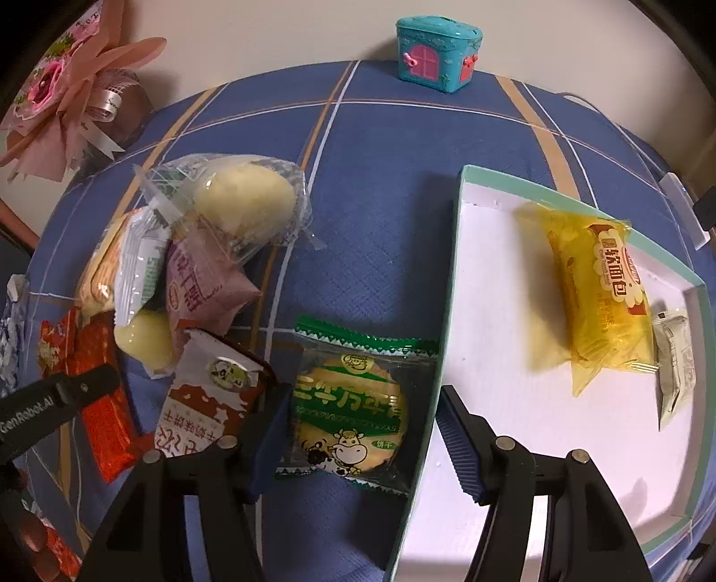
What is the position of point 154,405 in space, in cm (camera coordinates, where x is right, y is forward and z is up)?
(-13.2, 13.0, -5.7)

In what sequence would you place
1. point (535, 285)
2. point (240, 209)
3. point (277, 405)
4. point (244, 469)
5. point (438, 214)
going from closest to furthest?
point (244, 469) < point (277, 405) < point (240, 209) < point (535, 285) < point (438, 214)

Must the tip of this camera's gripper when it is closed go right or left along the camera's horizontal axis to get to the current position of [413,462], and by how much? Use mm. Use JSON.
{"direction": "right", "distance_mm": 22}

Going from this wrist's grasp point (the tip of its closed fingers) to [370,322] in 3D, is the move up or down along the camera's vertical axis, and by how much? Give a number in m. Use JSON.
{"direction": "up", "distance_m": 0.032}

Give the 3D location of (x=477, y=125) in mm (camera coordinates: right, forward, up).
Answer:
(104, 191, 172)

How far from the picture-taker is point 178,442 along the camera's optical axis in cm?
9.4

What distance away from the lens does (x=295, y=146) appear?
7.46 inches

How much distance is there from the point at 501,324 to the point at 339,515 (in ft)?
0.42

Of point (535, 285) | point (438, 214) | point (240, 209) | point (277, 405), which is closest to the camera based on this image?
point (277, 405)

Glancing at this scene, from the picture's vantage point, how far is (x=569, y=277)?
12.3 centimetres

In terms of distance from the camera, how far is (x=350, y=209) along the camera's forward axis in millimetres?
163

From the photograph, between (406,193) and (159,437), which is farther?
(406,193)

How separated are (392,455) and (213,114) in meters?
0.38

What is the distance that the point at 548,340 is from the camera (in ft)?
0.42

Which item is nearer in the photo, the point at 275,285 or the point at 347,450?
the point at 347,450

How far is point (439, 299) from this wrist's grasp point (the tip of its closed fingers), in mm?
60

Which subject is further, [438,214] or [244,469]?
[438,214]

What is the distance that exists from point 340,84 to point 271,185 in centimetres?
22.7

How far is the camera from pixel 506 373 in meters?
0.12

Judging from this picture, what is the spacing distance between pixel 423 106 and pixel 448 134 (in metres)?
0.05

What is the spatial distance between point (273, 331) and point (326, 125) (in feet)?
0.60

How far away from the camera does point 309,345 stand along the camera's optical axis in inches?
4.89

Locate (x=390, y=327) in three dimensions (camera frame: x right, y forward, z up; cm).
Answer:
(1.4, 13.8, -0.7)

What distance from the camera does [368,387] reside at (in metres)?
0.11

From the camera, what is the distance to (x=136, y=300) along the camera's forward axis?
112 millimetres

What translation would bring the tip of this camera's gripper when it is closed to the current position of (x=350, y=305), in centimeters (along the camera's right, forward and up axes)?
(-0.8, 1.4, 4.1)

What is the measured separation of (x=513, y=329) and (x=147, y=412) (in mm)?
225
